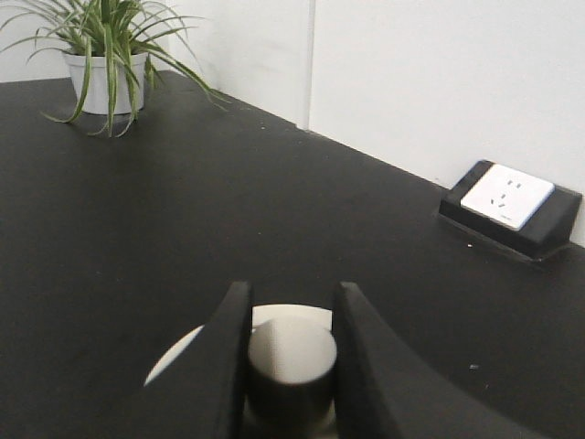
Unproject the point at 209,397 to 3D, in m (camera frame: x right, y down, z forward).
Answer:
(-0.013, 0.031, 0.072)

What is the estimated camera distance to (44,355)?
0.390 m

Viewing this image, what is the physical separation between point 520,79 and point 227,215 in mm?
441

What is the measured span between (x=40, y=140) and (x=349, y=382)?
3.014 ft

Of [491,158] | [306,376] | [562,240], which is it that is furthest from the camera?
[491,158]

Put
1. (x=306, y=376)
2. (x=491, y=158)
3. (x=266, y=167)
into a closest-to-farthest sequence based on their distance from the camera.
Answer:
(x=306, y=376) < (x=491, y=158) < (x=266, y=167)

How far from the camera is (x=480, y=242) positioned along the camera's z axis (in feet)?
1.949

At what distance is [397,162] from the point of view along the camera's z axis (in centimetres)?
82.6

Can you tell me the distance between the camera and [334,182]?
74.8 cm

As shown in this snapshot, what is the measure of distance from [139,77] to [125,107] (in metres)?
0.076

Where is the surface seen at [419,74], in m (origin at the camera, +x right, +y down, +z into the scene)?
(0.210, -0.215, 0.739)

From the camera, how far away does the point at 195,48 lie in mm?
1340

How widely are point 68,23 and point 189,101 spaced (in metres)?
0.312

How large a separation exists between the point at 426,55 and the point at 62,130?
70.9 cm

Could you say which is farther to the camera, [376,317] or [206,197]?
[206,197]

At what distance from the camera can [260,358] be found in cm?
10.4

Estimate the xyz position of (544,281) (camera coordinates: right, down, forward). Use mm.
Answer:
(294, 88, 526)

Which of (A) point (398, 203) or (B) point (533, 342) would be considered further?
(A) point (398, 203)

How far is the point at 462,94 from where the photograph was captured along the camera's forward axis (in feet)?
2.256

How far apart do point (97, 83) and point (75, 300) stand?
26.37 inches

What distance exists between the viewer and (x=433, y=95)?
0.728 meters

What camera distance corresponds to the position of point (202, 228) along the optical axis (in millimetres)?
596

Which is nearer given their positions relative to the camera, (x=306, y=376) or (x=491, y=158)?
(x=306, y=376)
